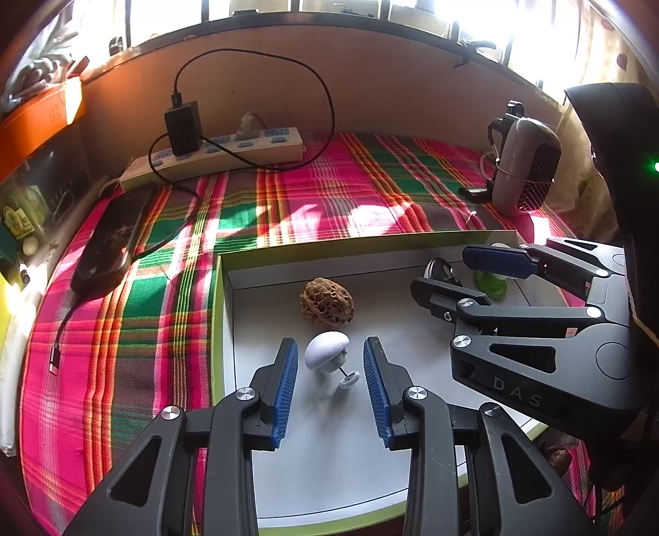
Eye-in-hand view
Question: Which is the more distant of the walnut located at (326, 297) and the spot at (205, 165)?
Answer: The spot at (205, 165), it's more distant.

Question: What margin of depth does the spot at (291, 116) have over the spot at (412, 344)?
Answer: The spot at (291, 116) is 199 mm farther back.

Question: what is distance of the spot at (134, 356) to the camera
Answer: I'd say 128 mm.

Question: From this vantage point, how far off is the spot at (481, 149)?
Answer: Approximately 433 mm.

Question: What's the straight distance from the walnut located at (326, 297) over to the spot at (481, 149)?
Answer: Around 540 mm, point to point.

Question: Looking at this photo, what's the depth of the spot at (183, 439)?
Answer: About 57 mm.

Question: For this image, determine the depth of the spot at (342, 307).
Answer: Approximately 134 mm.

